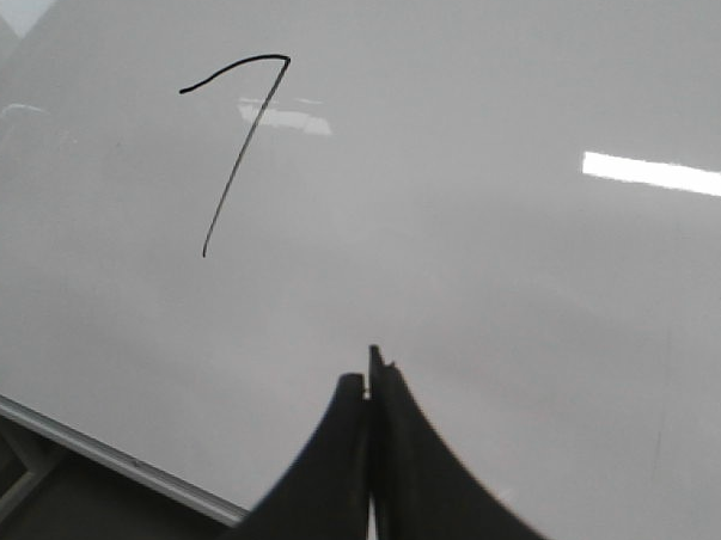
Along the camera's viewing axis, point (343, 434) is 8.8 centimetres out.
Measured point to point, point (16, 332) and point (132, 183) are 19.8 centimetres apart.
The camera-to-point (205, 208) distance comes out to 44.4 centimetres.
